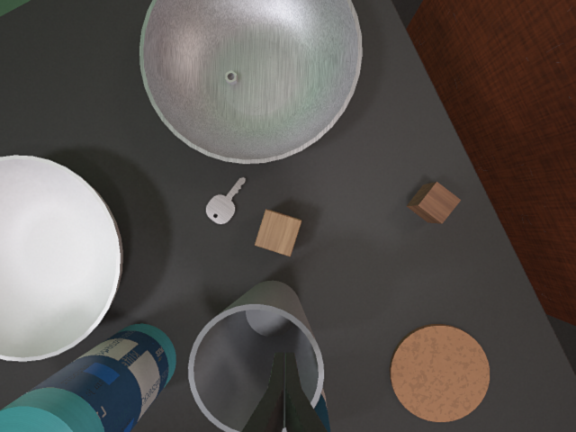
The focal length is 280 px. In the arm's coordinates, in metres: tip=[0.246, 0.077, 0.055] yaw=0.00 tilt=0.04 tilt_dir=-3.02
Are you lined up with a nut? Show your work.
Nut: pixel (230, 74)
Going straight down, the gripper lands at: (289, 306)
Offset right in the picture ≈ -0.053 m
Offset up in the picture ≈ 0.205 m
Picture right, in the arm's axes = (cos(yaw), sin(yaw)) = (cos(0.00), sin(0.00)) = (1.000, 0.000)
Picture up, in the arm's axes = (-sin(yaw), cos(yaw)) = (0.000, 1.000)
Move = offset right · picture right + offset up · picture up = -0.053 · (1.000, 0.000) + 0.205 · (0.000, 1.000) = (-0.053, 0.205) m
New position = tip + move = (0.246, 0.077) + (-0.053, 0.205) = (0.193, 0.282) m
Length of the move = √((-0.053)² + 0.205²) = 0.212 m
Lined up (within 0.02 m)? 0.212 ≥ 0.02, so no
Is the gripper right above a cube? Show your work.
Cube: pixel (278, 232)
Going straight down, the gripper lands at: (289, 306)
Offset right in the picture ≈ -0.008 m
Offset up in the picture ≈ 0.068 m
Picture right, in the arm's axes = (cos(yaw), sin(yaw)) = (cos(0.00), sin(0.00)) = (1.000, 0.000)
Picture up, in the arm's axes = (-sin(yaw), cos(yaw)) = (0.000, 1.000)
Move = offset right · picture right + offset up · picture up = -0.008 · (1.000, 0.000) + 0.068 · (0.000, 1.000) = (-0.008, 0.068) m
New position = tip + move = (0.246, 0.077) + (-0.008, 0.068) = (0.238, 0.145) m
Length of the move = √((-0.008)² + 0.068²) = 0.068 m
Lined up (within 0.02 m)? 0.068 ≥ 0.02, so no
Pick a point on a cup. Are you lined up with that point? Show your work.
Cup: pixel (248, 355)
Going straight down, the gripper lands at: (289, 306)
Offset right in the picture ≈ -0.031 m
Offset up in the picture ≈ -0.028 m
Picture right, in the arm's axes = (cos(yaw), sin(yaw)) = (cos(0.00), sin(0.00)) = (1.000, 0.000)
Picture up, in the arm's axes = (-sin(yaw), cos(yaw)) = (0.000, 1.000)
Move = offset right · picture right + offset up · picture up = -0.031 · (1.000, 0.000) + (-0.028) · (0.000, 1.000) = (-0.031, -0.028) m
New position = tip + move = (0.246, 0.077) + (-0.031, -0.028) = (0.215, 0.049) m
Length of the move = √((-0.031)² + (-0.028)²) = 0.042 m
Lined up (within 0.02 m)? 0.042 ≥ 0.02, so no
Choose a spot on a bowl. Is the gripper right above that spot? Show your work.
Bowl: pixel (270, 63)
Going straight down, the gripper lands at: (289, 306)
Offset right in the picture ≈ -0.018 m
Offset up in the picture ≈ 0.216 m
Picture right, in the arm's axes = (cos(yaw), sin(yaw)) = (cos(0.00), sin(0.00)) = (1.000, 0.000)
Picture up, in the arm's axes = (-sin(yaw), cos(yaw)) = (0.000, 1.000)
Move = offset right · picture right + offset up · picture up = -0.018 · (1.000, 0.000) + 0.216 · (0.000, 1.000) = (-0.018, 0.216) m
New position = tip + move = (0.246, 0.077) + (-0.018, 0.216) = (0.228, 0.293) m
Length of the move = √((-0.018)² + 0.216²) = 0.217 m
Lined up (within 0.02 m)? 0.217 ≥ 0.02, so no
